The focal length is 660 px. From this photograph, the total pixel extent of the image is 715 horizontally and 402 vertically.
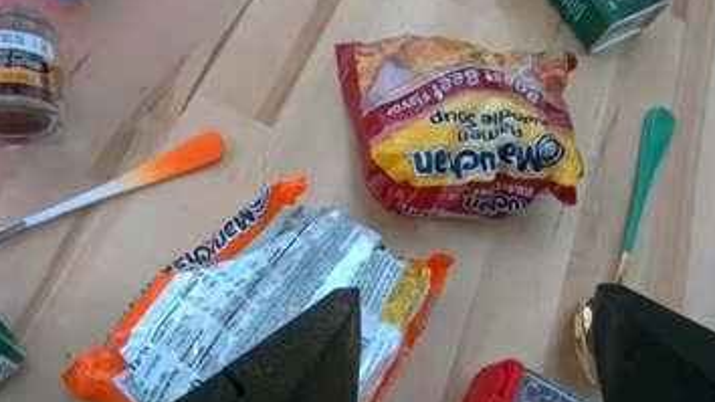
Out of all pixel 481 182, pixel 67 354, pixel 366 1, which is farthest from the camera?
pixel 366 1

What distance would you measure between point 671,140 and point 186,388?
0.324 meters

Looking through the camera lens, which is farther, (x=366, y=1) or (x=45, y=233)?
(x=366, y=1)

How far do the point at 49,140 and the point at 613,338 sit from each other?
0.988 feet

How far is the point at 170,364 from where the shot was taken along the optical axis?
10.36 inches

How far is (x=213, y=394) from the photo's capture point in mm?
70

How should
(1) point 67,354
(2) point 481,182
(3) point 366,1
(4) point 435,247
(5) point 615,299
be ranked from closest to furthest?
(5) point 615,299, (1) point 67,354, (2) point 481,182, (4) point 435,247, (3) point 366,1

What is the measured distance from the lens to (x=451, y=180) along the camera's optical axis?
1.044 feet

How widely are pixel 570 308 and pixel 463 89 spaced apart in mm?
131

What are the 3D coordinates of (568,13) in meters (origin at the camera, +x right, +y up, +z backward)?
(0.138, 0.123, -0.415)

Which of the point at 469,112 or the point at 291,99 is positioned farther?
the point at 291,99

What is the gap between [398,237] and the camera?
0.342 meters

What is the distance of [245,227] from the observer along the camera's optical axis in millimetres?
290

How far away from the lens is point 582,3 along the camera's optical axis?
1.318ft

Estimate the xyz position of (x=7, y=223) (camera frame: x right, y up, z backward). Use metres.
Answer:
(-0.157, -0.010, -0.309)

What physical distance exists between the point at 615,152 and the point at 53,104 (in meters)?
0.307

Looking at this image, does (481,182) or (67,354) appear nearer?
(67,354)

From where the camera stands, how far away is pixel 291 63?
369 mm

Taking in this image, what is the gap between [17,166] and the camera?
0.319 m

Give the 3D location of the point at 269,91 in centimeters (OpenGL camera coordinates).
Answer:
(-4.6, 5.9, -36.0)

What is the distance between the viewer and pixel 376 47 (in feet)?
1.199

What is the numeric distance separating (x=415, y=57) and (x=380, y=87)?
2.8cm
